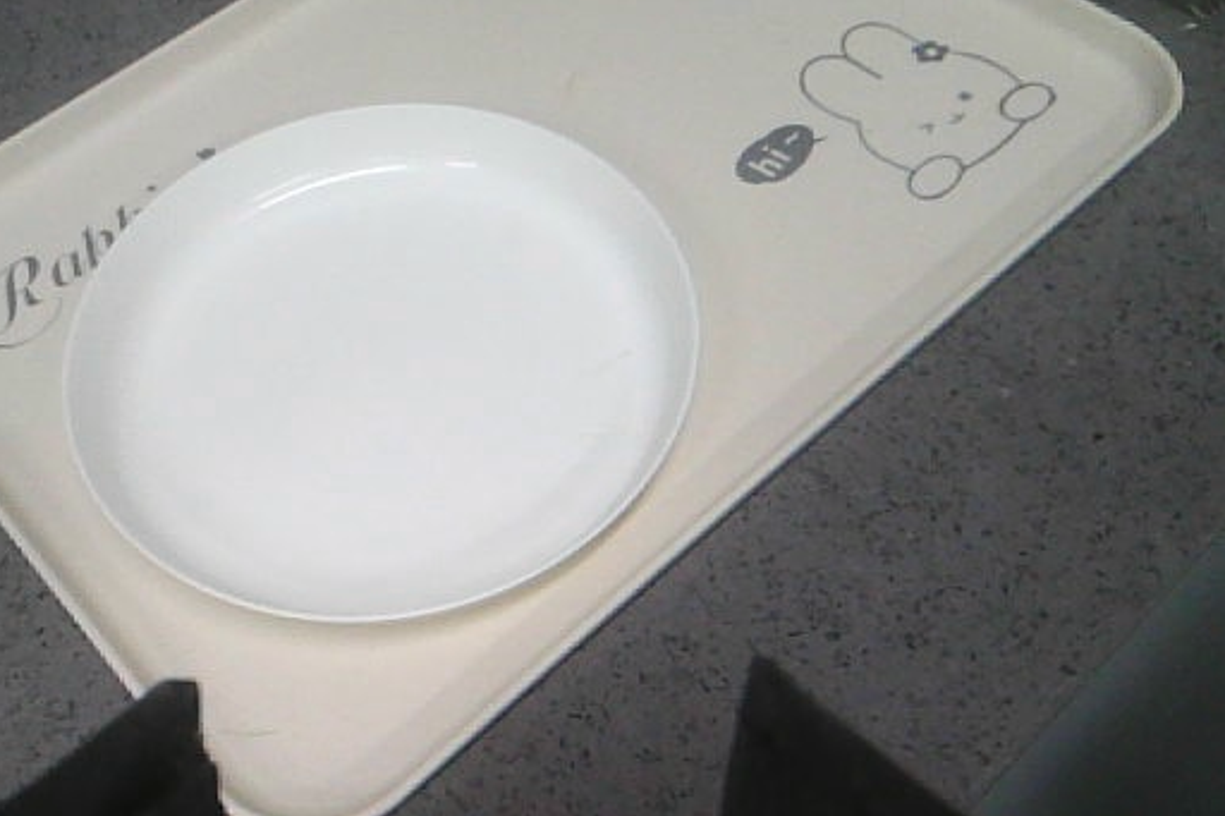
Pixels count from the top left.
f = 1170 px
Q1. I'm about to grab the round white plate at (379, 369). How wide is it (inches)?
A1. 7.2 inches

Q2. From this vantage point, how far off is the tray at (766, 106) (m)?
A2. 0.398 metres

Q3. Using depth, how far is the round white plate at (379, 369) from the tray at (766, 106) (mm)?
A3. 164 millimetres

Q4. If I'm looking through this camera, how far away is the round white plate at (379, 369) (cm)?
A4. 35.4 centimetres

